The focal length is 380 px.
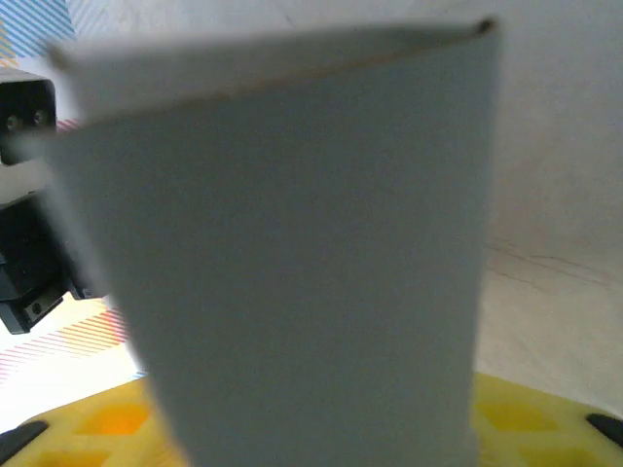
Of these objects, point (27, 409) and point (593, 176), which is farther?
point (27, 409)

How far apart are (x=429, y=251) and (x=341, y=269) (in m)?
0.013

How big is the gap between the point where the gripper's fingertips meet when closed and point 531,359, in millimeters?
55

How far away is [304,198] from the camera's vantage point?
1.81 inches

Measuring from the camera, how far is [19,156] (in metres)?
0.199

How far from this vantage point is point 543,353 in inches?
3.61

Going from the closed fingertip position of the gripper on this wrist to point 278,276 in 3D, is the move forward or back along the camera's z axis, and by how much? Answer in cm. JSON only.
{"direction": "back", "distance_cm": 4.5}

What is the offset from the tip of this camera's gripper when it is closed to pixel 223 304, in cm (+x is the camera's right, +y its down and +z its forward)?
(-1.2, -2.6, -4.5)

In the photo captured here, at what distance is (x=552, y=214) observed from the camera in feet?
0.262

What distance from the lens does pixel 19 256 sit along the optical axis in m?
0.198

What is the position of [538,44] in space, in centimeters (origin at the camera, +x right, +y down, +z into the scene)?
(4.4, -3.6, 7.2)

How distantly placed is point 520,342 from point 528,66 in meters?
0.065

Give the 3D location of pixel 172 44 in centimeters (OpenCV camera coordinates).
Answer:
(-7.4, -10.5, 21.0)

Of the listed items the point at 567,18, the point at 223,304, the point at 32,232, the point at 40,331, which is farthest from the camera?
the point at 40,331

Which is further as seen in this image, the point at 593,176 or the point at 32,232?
the point at 32,232

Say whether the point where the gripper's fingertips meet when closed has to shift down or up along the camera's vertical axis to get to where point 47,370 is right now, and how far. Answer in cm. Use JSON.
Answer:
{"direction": "down", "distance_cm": 21.1}

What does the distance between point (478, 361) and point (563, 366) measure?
0.024m

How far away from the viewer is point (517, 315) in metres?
0.094

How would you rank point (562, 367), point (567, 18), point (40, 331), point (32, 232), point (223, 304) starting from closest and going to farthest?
point (223, 304), point (567, 18), point (562, 367), point (32, 232), point (40, 331)

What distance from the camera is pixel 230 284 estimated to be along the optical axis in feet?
0.154

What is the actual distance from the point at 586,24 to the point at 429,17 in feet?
0.111

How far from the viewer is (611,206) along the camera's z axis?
0.233 feet

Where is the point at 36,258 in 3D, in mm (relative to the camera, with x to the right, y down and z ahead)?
(-148, 13, 207)

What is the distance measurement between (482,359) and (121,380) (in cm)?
85.2

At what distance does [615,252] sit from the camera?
0.073 m

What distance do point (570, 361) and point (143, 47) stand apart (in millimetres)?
290

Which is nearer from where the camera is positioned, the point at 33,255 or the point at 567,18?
the point at 567,18
